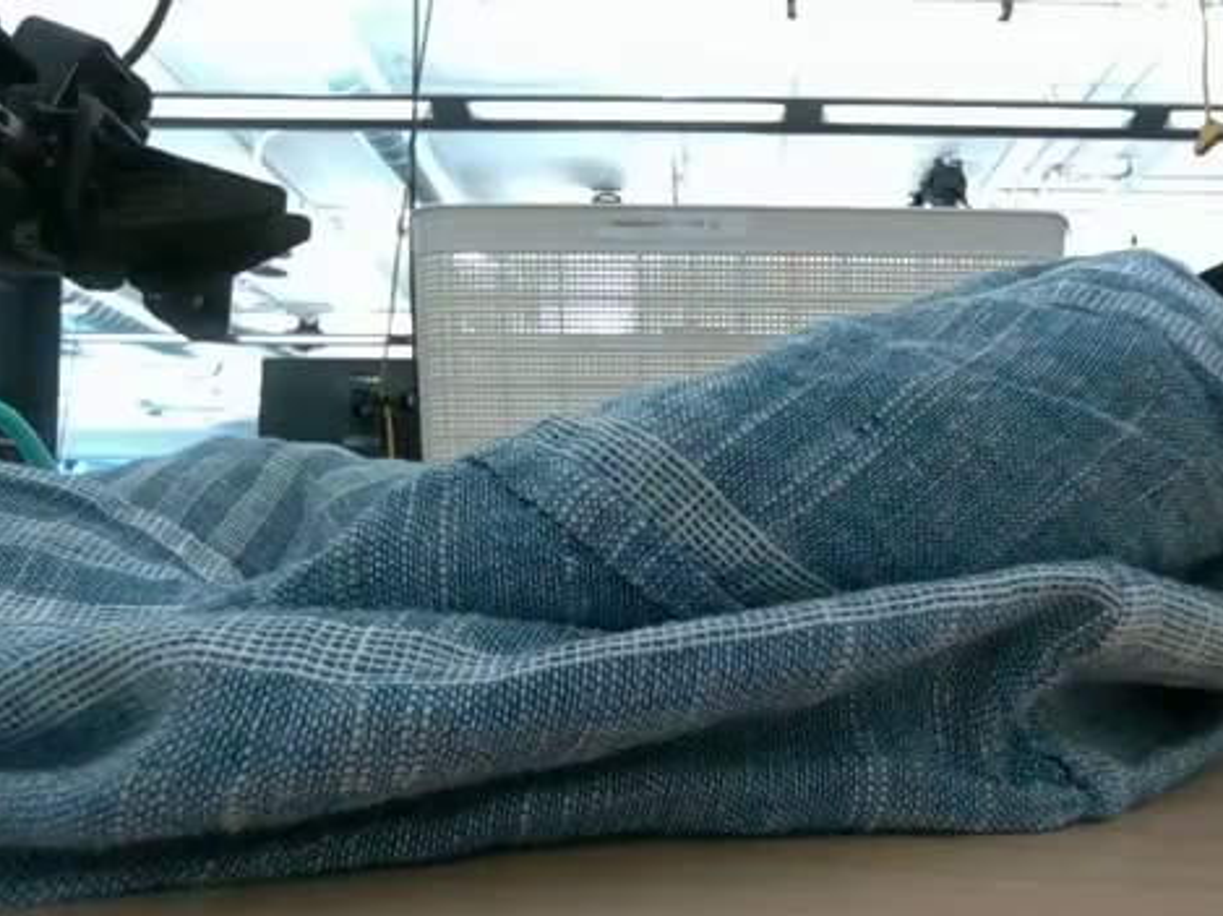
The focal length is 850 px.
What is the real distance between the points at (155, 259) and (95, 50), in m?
0.092
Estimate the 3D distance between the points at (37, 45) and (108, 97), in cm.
3.1
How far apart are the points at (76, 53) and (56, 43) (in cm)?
1.1
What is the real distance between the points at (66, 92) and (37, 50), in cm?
2.0
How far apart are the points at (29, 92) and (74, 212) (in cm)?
8.2
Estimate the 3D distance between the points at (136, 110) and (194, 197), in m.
0.101
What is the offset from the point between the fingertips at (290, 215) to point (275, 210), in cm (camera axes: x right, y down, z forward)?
0.1, 0.3, -1.6
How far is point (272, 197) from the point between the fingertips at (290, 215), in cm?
1.7
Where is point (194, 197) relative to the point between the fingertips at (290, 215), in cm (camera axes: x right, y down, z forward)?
-2.8, 0.0, -2.7
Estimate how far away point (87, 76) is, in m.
0.386
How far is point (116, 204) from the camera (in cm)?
35.7
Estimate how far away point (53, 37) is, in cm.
37.7
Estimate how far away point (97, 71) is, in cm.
39.0
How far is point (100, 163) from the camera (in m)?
0.354
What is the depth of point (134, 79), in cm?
41.1
